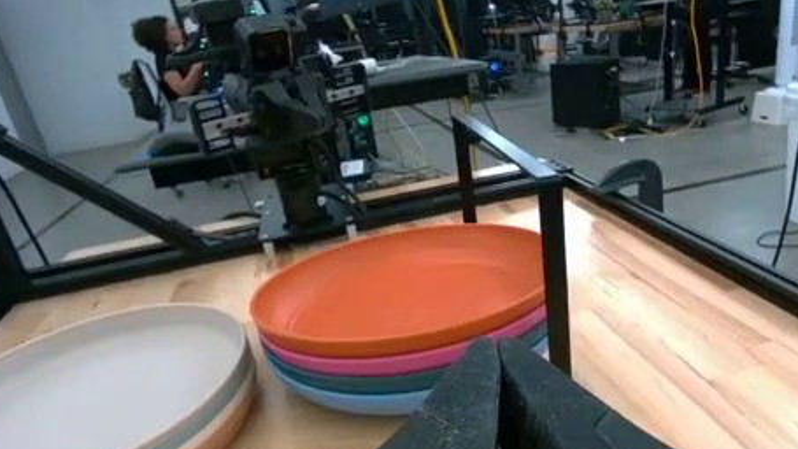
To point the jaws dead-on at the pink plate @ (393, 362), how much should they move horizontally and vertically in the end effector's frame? 37 millimeters to the left and 90 millimeters down.
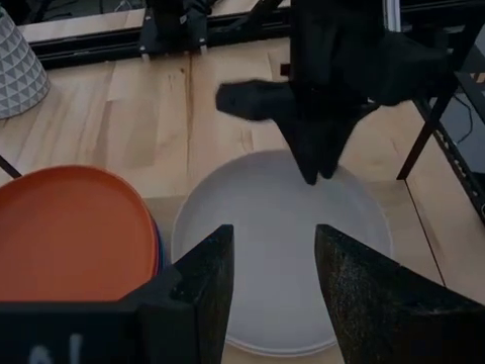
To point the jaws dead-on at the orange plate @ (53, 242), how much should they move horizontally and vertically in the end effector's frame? 187 millimeters to the left and 92 millimeters down.
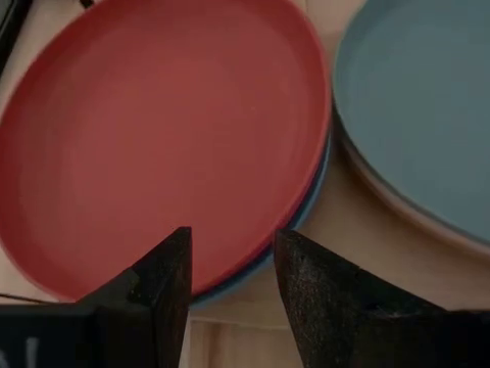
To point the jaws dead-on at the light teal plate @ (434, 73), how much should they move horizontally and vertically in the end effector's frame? 108 millimeters to the right and 53 millimeters up.
